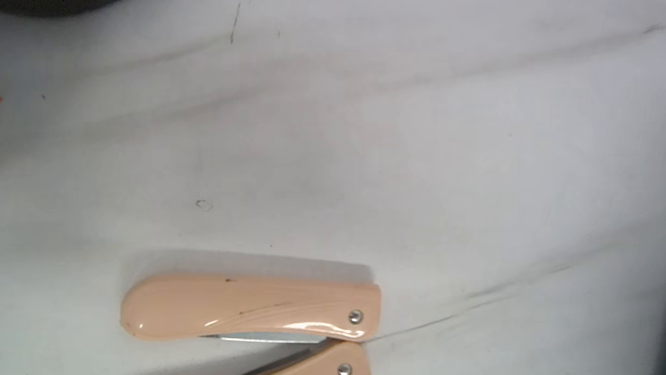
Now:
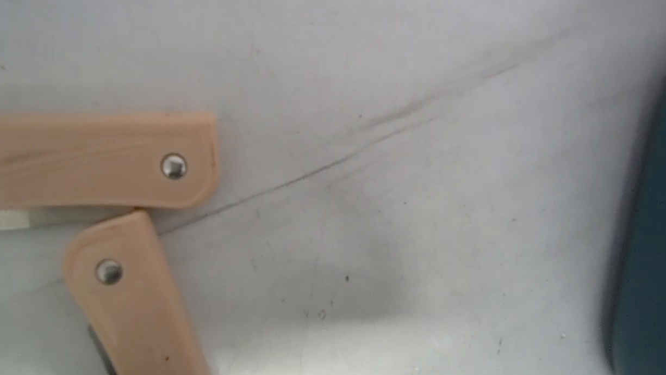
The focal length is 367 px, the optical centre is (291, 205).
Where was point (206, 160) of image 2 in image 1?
[374, 314]
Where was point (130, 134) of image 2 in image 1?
[335, 295]
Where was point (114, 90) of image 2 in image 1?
[323, 264]
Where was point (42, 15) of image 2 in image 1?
[294, 222]
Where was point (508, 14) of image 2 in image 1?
[564, 234]
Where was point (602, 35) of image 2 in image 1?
[634, 251]
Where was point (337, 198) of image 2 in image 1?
[443, 343]
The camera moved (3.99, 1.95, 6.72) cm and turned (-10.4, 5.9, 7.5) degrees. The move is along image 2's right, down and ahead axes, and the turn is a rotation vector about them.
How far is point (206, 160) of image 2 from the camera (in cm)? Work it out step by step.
Match in image 1: (374, 314)
Lens distortion: small, but non-square pixels can throw off triangulation
Depth by eye ≈ 8.6 cm
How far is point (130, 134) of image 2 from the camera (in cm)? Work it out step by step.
Match in image 1: (335, 295)
Lens distortion: small
Corrected for the turn = (335, 295) rotated by (10.4, -5.9, -7.5) degrees = (303, 223)
Disparity in x = 303 - 130 = 173 px
Pixels from centre = 303 - 291 = 12 px
Depth = (focal length · move right - pixels from centre · move ahead) / disparity = (367 · 3.99 - 12 · 6.72) / 173 = (1464.33 - 80.64) / 173 = 1383.69 / 173 = 8.0 cm
